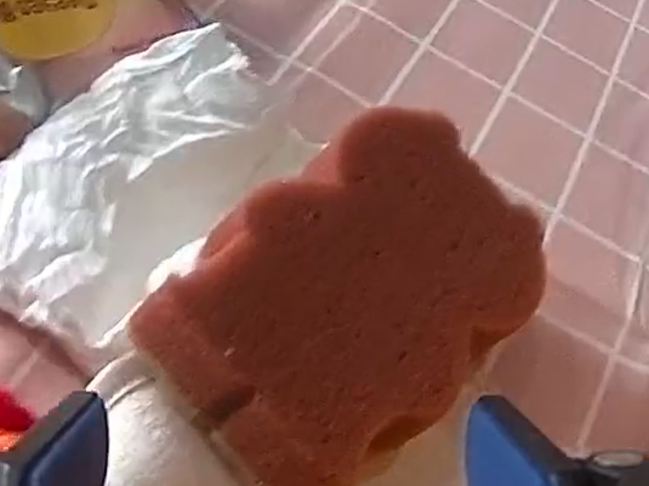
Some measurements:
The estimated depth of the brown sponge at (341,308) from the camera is 224mm.
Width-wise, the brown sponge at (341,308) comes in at 72mm.
